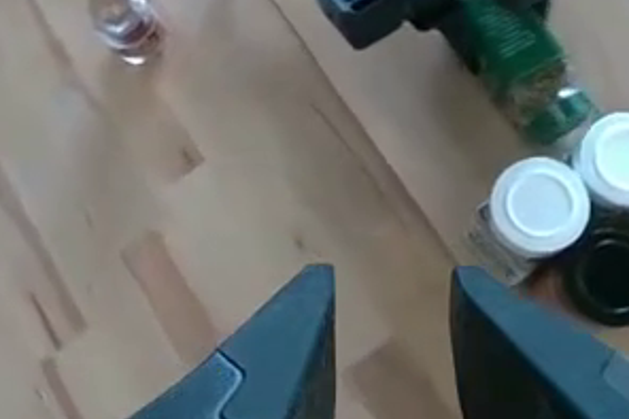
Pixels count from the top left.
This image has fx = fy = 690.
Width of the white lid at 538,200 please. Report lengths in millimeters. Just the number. 45
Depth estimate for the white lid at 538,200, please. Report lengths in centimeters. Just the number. 31.6
